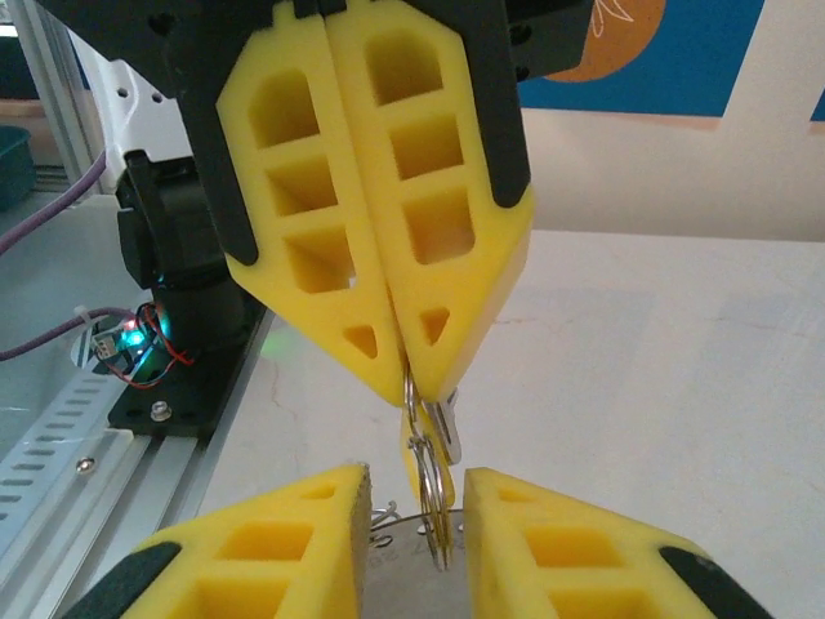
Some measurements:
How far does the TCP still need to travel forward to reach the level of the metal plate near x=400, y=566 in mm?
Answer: The metal plate near x=400, y=566 is 105 millimeters ahead.
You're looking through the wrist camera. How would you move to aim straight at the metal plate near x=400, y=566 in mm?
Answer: 7 millimeters left and 164 millimeters down.
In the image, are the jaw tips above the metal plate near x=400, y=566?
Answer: Yes.
